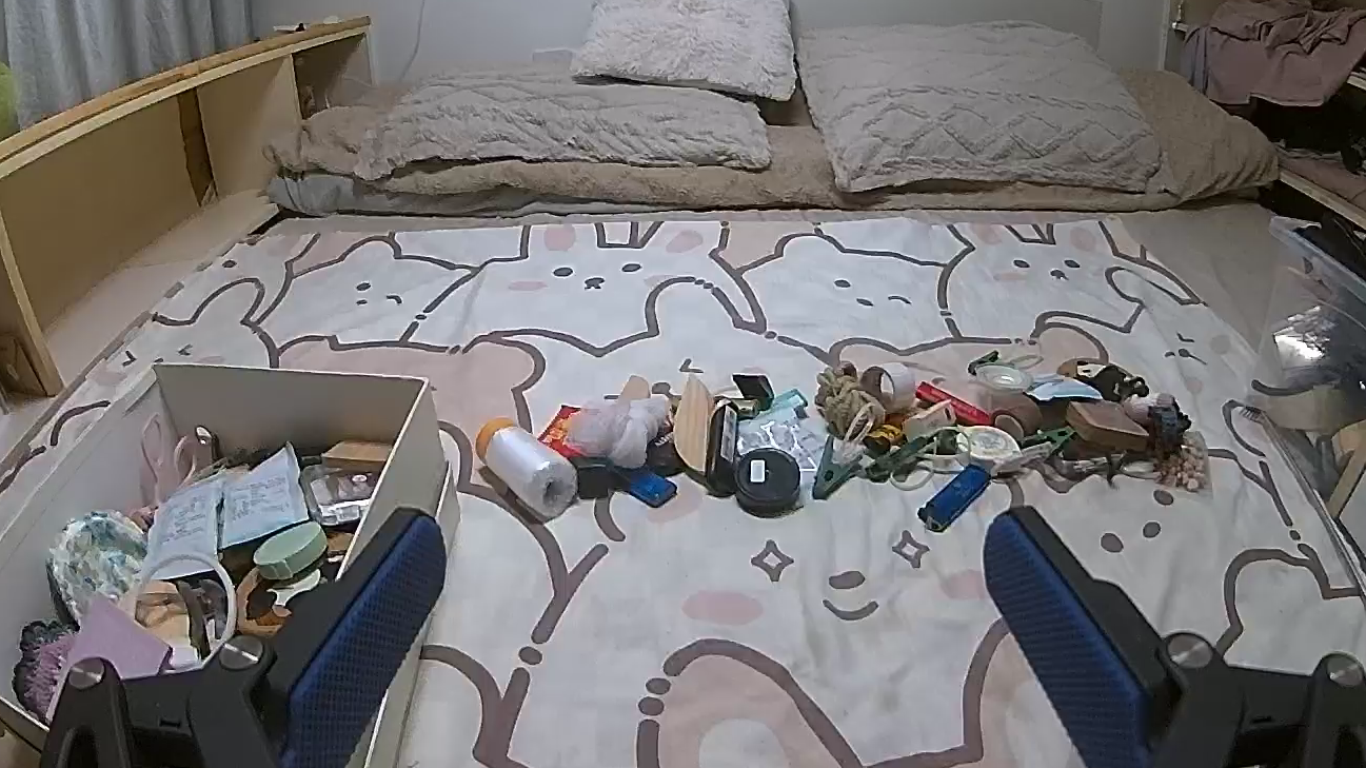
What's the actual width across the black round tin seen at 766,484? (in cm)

4.7 cm

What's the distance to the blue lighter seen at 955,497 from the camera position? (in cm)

43.9 cm

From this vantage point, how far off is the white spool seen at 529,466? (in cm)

43.8 cm

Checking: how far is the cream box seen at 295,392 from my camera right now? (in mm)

390 mm

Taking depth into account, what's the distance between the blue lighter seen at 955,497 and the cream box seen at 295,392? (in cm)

48.2 cm

